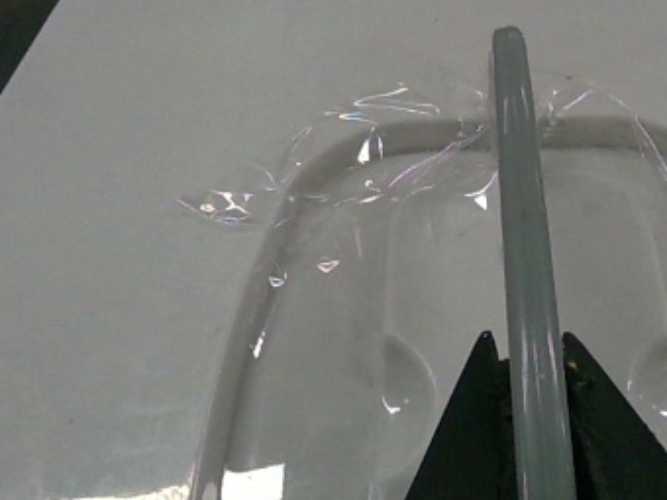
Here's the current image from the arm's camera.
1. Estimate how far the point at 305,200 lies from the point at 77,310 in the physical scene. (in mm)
43
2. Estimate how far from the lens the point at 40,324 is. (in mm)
141
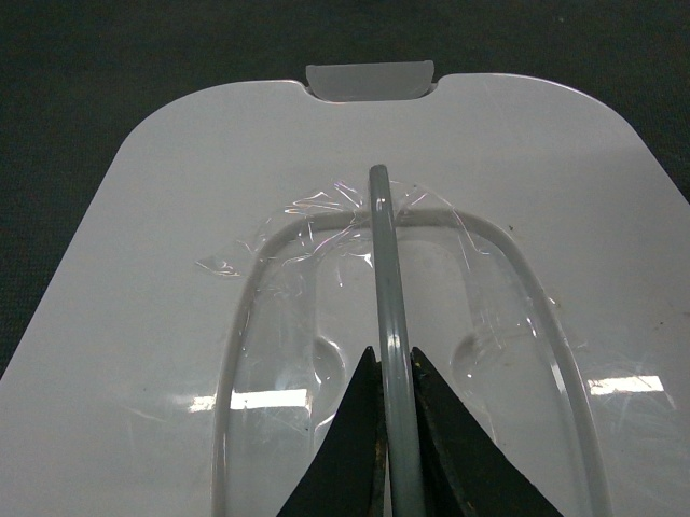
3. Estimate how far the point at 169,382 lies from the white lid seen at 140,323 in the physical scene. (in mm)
24
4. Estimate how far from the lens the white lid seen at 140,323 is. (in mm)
133
